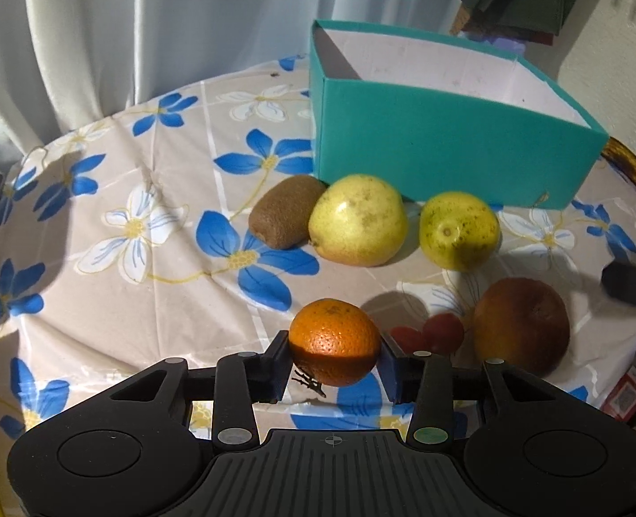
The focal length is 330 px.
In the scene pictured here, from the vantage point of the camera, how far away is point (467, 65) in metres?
0.361

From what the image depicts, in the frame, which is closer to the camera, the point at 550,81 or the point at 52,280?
the point at 52,280

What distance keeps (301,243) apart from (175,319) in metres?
0.109

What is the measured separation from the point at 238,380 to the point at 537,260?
27.9 cm

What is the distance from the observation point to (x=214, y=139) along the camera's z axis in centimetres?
33.7

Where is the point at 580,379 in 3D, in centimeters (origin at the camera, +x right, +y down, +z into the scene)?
(20.2, 9.4, 18.4)

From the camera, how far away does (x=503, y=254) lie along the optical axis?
0.841 ft

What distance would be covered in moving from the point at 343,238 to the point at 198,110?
0.299 meters

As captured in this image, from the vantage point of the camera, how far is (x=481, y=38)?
45.9 cm

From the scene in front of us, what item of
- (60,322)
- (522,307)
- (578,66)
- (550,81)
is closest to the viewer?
(522,307)

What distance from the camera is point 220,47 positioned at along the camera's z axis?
0.422 meters

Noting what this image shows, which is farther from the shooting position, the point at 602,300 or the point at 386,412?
the point at 602,300

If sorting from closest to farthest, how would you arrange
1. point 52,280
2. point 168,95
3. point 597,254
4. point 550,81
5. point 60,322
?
1. point 60,322
2. point 52,280
3. point 597,254
4. point 550,81
5. point 168,95

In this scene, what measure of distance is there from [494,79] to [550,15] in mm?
179

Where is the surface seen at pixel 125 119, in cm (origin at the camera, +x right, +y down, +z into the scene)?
(-26.6, -19.0, 37.3)

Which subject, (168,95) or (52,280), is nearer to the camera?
(52,280)

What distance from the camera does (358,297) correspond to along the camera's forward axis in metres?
0.227

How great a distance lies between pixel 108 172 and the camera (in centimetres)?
30.2

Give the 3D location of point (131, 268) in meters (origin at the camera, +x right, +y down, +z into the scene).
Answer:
(-0.147, 0.007, 0.233)

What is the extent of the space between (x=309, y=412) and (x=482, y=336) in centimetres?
11.2

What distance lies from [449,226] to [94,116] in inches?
18.72

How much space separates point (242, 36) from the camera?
0.428 meters

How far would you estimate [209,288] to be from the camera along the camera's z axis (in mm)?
223
